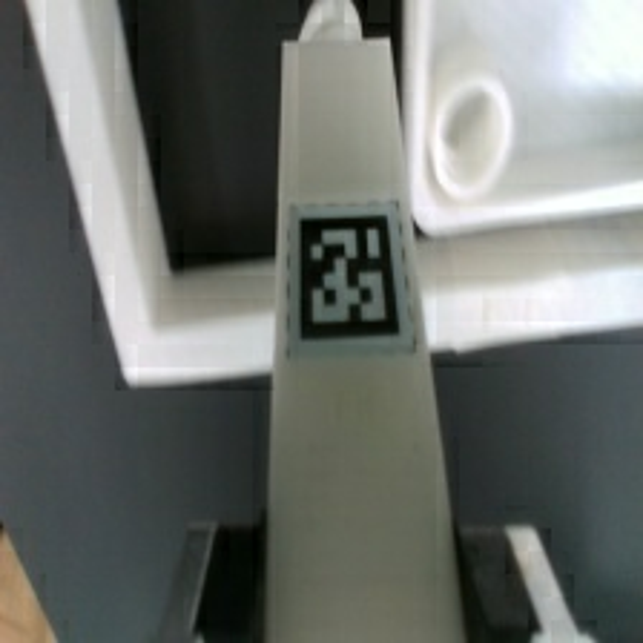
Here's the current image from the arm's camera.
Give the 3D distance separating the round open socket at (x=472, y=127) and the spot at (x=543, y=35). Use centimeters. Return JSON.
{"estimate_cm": 4.1}
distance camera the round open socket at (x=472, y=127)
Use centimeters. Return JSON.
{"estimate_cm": 20.8}
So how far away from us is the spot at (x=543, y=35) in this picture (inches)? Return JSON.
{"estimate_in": 8.2}
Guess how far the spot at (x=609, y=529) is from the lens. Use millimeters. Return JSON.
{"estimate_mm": 324}
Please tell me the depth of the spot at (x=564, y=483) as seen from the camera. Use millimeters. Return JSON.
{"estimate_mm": 309}
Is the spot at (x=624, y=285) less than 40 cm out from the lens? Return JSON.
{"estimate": true}
